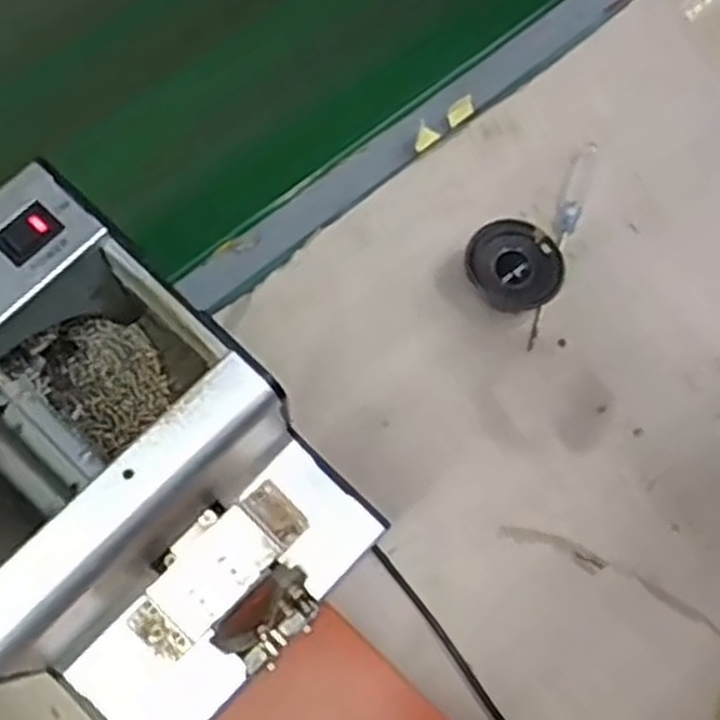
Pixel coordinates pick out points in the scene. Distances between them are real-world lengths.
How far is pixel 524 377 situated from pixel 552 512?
0.07 m

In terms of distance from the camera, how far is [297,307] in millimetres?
438

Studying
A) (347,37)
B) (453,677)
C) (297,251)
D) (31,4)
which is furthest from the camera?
(31,4)

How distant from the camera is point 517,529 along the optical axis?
0.41 metres

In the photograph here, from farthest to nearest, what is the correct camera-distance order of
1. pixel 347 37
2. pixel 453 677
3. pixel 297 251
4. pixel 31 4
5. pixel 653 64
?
pixel 31 4
pixel 347 37
pixel 653 64
pixel 297 251
pixel 453 677

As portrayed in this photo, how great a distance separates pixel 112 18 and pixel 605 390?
0.51 m

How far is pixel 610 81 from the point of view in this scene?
19.11 inches

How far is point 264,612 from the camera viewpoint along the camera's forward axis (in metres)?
0.33

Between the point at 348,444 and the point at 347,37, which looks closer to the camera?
the point at 348,444

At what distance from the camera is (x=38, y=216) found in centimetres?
29.4

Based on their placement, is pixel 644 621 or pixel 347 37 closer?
pixel 644 621

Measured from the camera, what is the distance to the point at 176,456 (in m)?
0.28

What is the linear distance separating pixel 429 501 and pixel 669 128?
9.96 inches

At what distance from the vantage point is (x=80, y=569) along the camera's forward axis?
0.877 feet

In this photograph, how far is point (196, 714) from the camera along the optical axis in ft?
1.05

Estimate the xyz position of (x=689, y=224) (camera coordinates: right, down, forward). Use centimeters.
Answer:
(18.8, -7.8, 48.5)

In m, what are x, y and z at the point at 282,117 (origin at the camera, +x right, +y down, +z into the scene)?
(-0.047, -0.149, 0.524)

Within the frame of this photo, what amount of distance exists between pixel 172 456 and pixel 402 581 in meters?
0.17

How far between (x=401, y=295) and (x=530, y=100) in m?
0.14

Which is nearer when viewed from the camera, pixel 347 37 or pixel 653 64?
pixel 653 64

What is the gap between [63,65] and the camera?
27.85 inches

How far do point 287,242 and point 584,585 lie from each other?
0.738 ft

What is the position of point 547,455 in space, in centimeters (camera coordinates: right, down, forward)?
(9.4, 4.8, 42.8)
